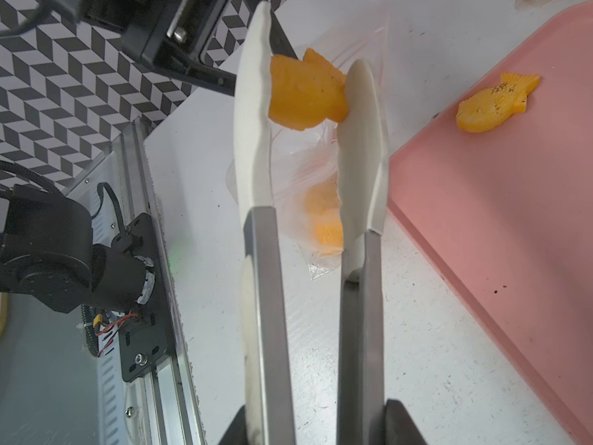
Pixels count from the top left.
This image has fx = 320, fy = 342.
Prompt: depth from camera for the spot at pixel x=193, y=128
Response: Depth: 46.4 cm.

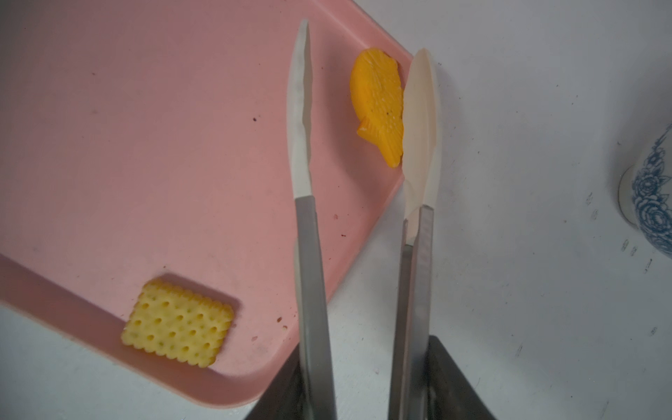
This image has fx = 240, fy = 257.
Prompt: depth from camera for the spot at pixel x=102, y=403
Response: Depth: 12.8 cm.

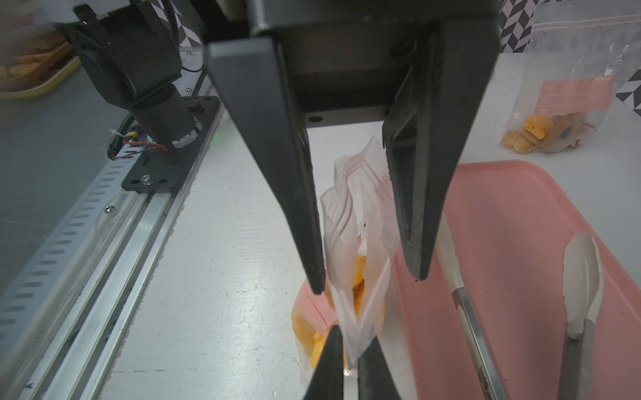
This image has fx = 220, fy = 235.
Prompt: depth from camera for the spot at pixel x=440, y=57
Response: Depth: 6.3 cm.

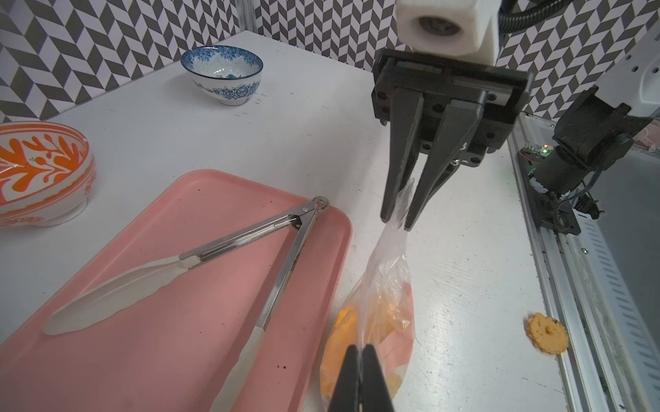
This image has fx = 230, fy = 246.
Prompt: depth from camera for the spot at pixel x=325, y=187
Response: Depth: 33.6 cm.

